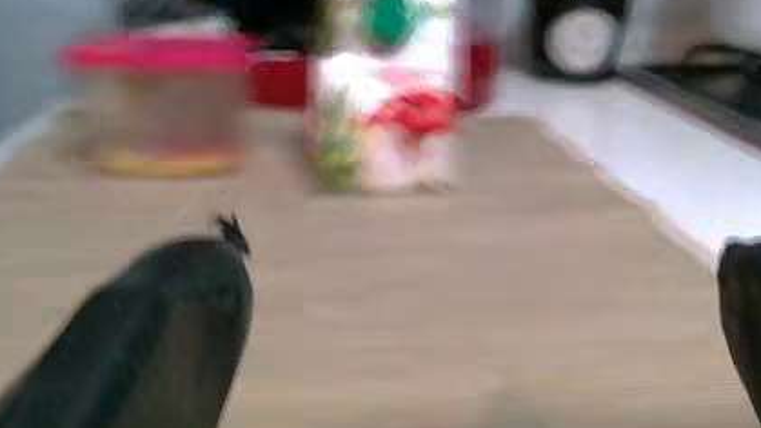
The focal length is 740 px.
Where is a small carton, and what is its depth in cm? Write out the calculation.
Pixel: (385, 104)
Opposite edges: (312, 67), (457, 75)
Apparent size = sqrt((457 - 312)**2 + (75 - 67)**2) = 145 px
True size ~ 7.3 cm
Depth = focal length * true size / apparent size = 740 * 7.3 / 145 = 37.3 cm
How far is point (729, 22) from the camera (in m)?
0.63
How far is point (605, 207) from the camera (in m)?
0.37
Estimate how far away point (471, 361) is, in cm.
23.4
